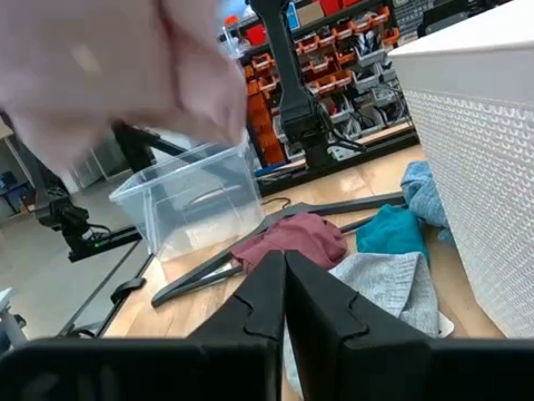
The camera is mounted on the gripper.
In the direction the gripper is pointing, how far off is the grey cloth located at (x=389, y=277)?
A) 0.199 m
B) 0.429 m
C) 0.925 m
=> A)
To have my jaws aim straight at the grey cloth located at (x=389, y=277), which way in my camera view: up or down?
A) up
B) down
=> B)
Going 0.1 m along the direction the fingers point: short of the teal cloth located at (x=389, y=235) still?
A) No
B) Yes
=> B)
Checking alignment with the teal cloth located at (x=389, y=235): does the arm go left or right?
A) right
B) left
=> A)
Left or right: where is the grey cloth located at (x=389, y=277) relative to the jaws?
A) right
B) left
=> A)
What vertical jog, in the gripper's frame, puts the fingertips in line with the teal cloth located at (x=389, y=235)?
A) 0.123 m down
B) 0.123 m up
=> A)
